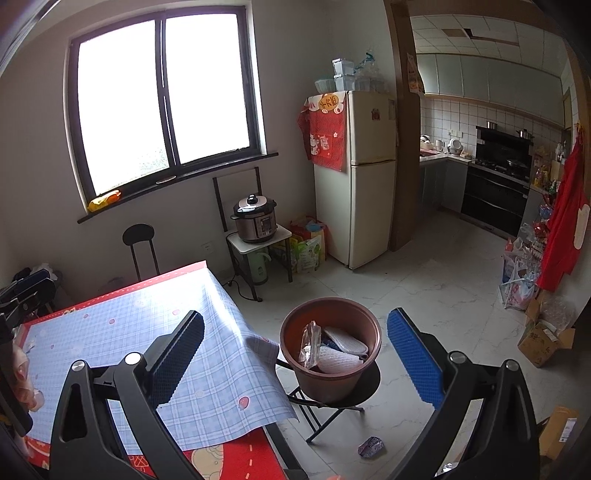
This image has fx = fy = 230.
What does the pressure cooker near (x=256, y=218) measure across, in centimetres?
27.4 cm.
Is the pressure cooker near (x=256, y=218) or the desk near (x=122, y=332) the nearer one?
The desk.
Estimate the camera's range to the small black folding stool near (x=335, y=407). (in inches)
22.7 in.
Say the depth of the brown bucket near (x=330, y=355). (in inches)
20.6 in.
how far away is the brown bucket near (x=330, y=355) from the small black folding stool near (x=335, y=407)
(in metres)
0.242 m.
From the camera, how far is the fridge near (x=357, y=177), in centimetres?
141.6 cm.
